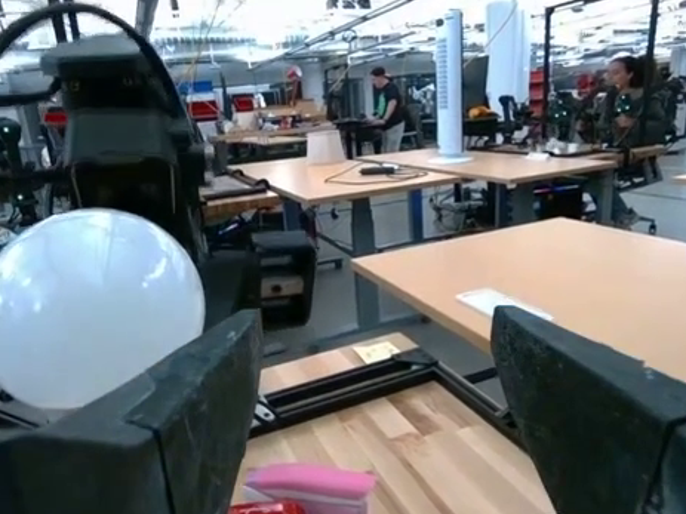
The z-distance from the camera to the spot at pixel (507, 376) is 99mm.
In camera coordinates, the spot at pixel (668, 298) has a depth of 864mm.
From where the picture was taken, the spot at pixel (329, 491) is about 494mm away.
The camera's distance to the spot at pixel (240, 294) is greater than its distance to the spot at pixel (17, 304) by 104mm.
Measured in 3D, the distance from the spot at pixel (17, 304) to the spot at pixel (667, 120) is 3810mm.
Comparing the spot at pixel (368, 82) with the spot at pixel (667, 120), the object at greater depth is the spot at pixel (368, 82).
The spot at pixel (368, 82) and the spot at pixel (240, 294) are 5067mm apart.
